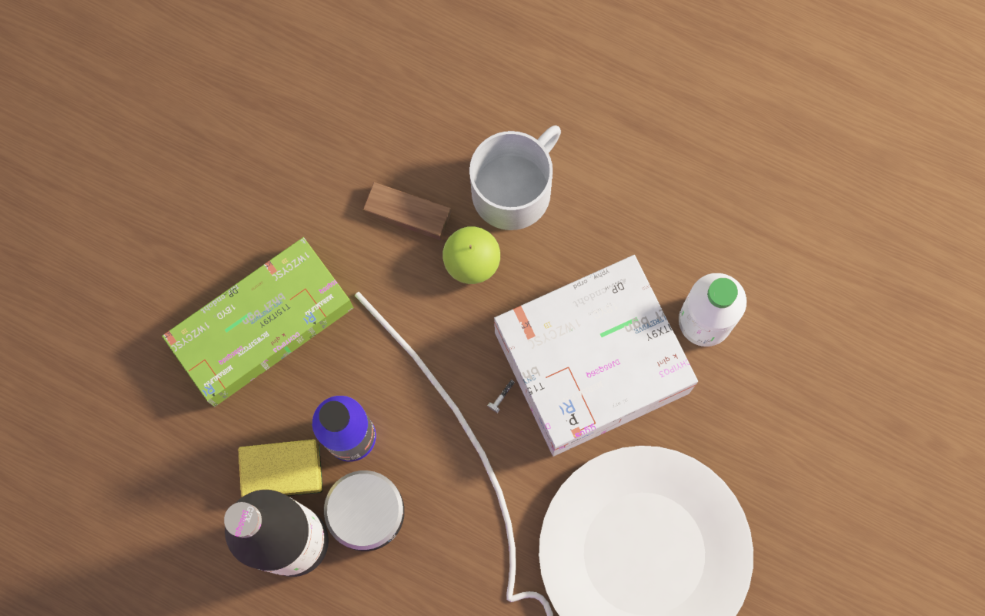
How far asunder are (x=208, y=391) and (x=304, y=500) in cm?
15.9

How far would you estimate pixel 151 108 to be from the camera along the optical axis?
1.612 meters

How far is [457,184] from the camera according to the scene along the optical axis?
158.5 cm

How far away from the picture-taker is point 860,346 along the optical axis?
5.036 feet

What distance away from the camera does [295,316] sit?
151.0 centimetres

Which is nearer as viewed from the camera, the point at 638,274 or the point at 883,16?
the point at 638,274

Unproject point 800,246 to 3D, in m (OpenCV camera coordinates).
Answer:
(0.353, -0.071, 1.563)

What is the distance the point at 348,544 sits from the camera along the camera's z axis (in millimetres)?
1458

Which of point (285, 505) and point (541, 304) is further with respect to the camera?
point (541, 304)

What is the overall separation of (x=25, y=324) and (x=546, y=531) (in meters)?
0.636

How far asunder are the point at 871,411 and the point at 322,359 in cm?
61.7

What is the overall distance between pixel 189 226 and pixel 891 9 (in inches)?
34.19

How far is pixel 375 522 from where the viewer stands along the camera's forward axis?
1.462 metres

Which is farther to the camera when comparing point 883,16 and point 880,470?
point 883,16

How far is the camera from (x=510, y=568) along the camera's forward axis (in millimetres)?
1478

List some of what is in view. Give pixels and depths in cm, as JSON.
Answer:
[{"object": "can", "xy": [364, 510], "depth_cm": 146.5}, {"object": "box", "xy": [594, 355], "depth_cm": 145.7}]

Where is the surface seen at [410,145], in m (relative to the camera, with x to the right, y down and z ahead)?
(-0.096, -0.190, 1.597)

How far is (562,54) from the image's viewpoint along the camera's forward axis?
1621 mm
